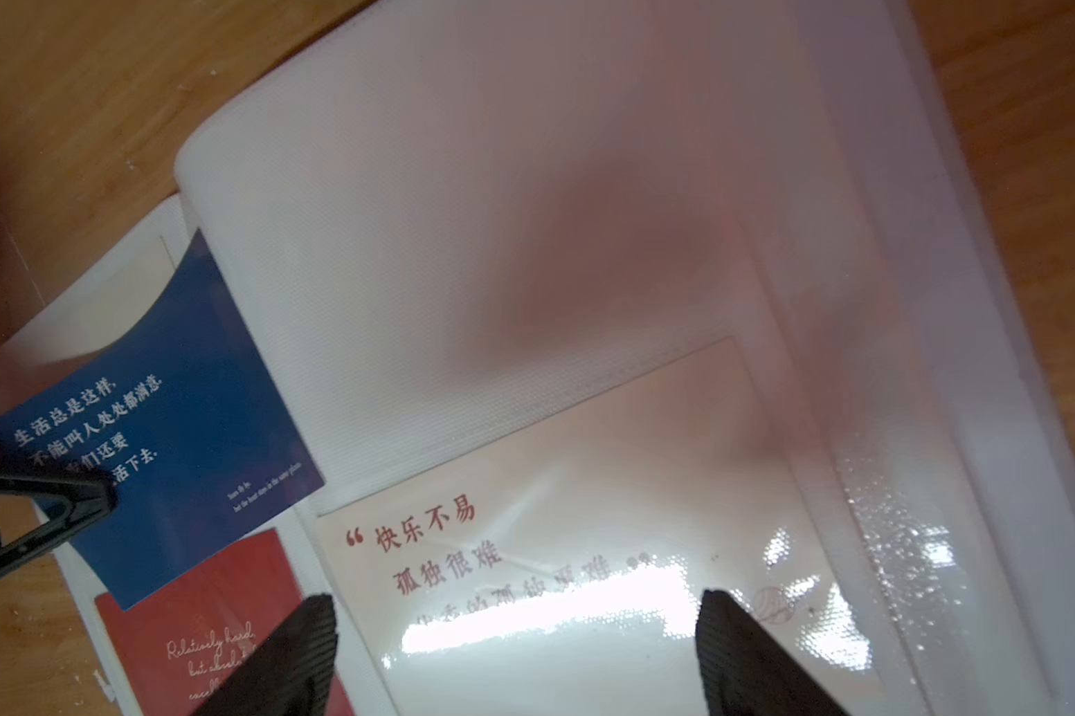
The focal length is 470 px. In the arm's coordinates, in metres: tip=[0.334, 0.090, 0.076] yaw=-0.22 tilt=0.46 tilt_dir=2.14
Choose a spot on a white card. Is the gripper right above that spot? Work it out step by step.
White card: at (551, 483)
Going straight down, the gripper lands at: (578, 511)
Offset right in the image ≈ -0.009 m
Offset up in the image ≈ 0.007 m
Image right, in the arm's axes = (cos(yaw), sin(yaw)) = (cos(-0.22), sin(-0.22)) = (0.976, -0.218)
Image up, in the arm's axes = (-sin(yaw), cos(yaw)) = (0.218, 0.976)
Move = offset right · image right + offset up · image up = -0.009 · (0.976, -0.218) + 0.007 · (0.218, 0.976) = (-0.007, 0.009) m
Goal = tip + move = (0.334, 0.090) + (-0.007, 0.009) = (0.327, 0.099) m
Distance to move = √((-0.007)² + 0.009²) = 0.011 m
Lined up (within 0.02 m)? 0.011 < 0.02, so yes
